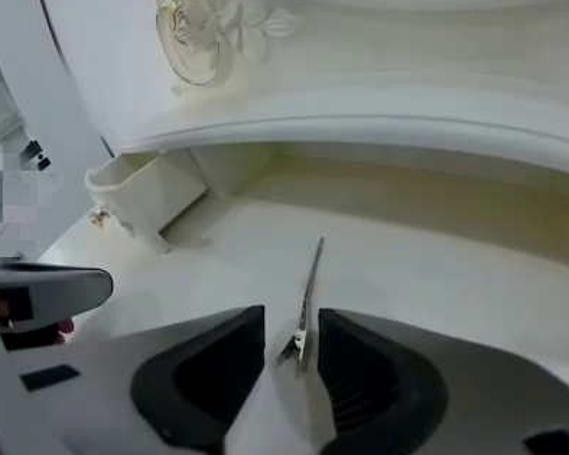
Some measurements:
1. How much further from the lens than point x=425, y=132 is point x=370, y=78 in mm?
75
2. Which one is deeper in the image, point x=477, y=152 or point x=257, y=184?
point x=257, y=184
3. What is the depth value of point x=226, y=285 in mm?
152
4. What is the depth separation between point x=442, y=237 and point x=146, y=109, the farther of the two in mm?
294
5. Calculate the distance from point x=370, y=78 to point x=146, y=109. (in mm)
508
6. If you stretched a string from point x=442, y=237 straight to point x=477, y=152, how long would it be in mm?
83
